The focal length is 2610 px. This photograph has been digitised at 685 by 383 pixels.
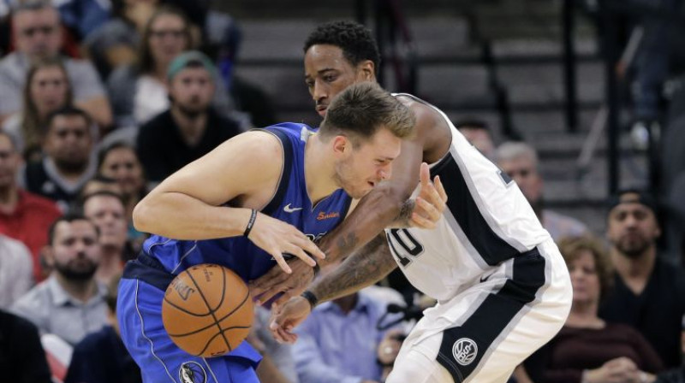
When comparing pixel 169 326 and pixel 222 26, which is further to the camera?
pixel 222 26

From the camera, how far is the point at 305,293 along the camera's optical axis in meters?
12.6

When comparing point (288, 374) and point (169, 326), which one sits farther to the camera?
point (288, 374)

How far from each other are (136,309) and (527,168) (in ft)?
27.0

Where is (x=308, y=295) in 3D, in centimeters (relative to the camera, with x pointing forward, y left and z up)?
(1257, 16, -50)

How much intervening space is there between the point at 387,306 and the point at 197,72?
527 centimetres

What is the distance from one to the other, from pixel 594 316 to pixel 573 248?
0.51 m

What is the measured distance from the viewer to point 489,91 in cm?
2534

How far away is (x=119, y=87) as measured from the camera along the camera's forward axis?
73.7 ft

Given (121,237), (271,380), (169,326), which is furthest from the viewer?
(121,237)

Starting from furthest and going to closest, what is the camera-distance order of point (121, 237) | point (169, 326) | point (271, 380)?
1. point (121, 237)
2. point (271, 380)
3. point (169, 326)

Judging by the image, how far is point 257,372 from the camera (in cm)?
1498

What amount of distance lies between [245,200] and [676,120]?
458 inches

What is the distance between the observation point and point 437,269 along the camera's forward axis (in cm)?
1288

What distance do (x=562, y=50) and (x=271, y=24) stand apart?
3100mm

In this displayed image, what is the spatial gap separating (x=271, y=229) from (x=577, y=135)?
13863 millimetres

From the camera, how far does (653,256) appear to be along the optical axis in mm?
19453

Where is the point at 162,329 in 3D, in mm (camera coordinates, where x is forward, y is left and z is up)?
(11859, 818, -627)

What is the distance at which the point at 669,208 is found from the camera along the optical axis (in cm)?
2111

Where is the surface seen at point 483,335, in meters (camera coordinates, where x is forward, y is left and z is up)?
(12.25, -0.66, -0.68)

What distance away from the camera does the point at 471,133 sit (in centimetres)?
2008

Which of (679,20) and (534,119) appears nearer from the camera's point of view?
(679,20)

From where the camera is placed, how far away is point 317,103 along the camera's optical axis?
13047 mm
